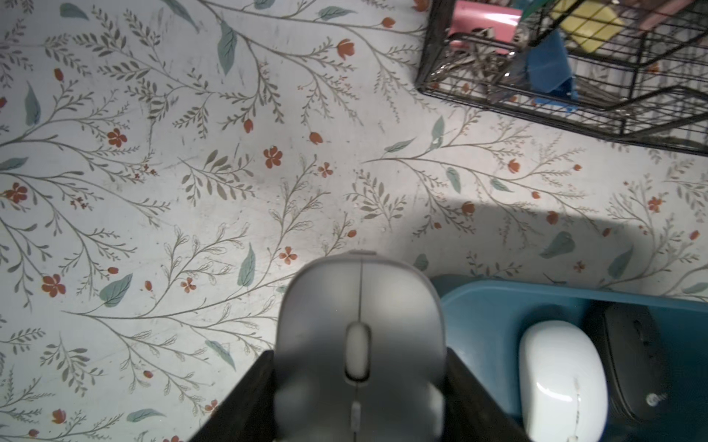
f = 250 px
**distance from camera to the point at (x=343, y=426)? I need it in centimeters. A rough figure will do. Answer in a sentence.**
Looking through the camera, the point at (x=343, y=426) is about 7 cm away.

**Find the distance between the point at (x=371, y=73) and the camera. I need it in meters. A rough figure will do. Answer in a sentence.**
The point at (x=371, y=73) has a depth from the camera of 0.21 m.

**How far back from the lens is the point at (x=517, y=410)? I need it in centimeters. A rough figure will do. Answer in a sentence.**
The distance from the camera to the point at (x=517, y=410) is 22 cm.

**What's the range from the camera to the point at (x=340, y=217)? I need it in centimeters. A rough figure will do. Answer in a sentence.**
The point at (x=340, y=217) sits 21 cm from the camera.

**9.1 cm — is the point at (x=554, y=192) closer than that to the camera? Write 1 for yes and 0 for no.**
0

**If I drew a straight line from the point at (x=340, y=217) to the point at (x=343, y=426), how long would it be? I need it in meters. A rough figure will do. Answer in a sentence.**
Measured point to point, the point at (x=340, y=217) and the point at (x=343, y=426) are 0.15 m apart.

